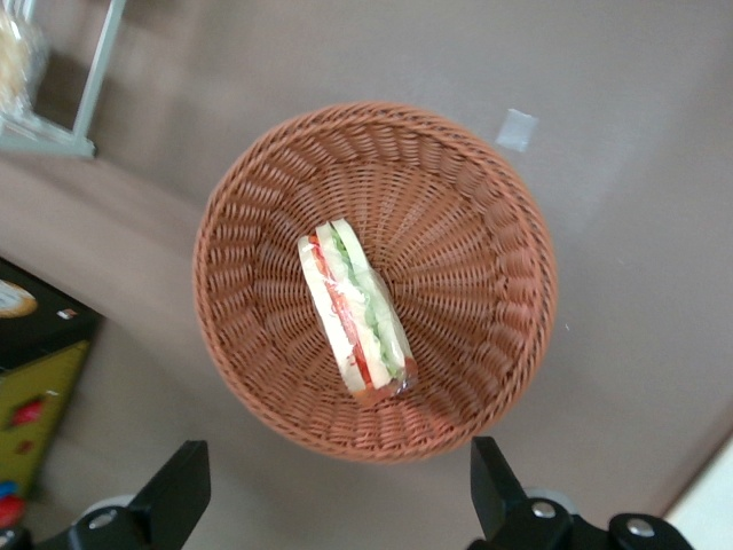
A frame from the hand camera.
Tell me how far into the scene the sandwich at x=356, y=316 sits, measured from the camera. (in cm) About 31.7 cm
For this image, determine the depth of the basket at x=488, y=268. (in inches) About 15.1 in
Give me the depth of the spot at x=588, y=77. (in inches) About 14.1 in
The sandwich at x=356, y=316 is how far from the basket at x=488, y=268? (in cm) About 13.5 cm
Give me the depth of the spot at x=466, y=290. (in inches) About 15.2 in
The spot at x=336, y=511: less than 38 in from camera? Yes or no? Yes
